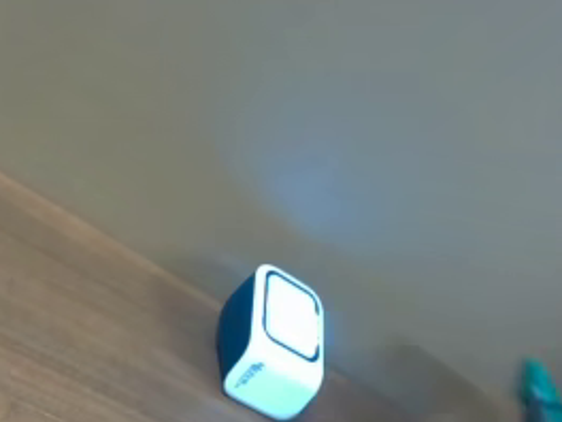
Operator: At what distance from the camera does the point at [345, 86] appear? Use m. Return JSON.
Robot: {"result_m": 0.663}
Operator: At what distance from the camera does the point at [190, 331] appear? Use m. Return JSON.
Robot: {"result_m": 0.666}
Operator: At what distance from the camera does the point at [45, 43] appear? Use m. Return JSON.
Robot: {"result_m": 0.598}
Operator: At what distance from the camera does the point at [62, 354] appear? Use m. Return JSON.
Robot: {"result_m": 0.509}
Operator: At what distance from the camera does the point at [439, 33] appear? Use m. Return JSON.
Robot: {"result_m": 0.652}
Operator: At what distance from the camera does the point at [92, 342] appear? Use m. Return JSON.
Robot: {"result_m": 0.547}
